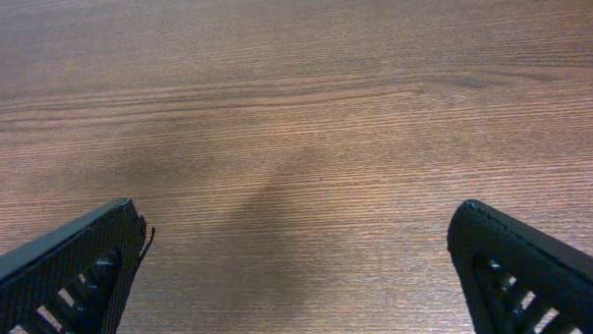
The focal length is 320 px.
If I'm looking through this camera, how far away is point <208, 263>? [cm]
20.9 centimetres.
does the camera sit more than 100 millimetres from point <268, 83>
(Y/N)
Y.
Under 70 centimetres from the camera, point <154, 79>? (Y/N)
Y.
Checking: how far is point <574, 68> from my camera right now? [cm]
27.2 centimetres.
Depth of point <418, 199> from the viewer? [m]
0.219 metres.
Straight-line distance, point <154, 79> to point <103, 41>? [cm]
11.0 centimetres.
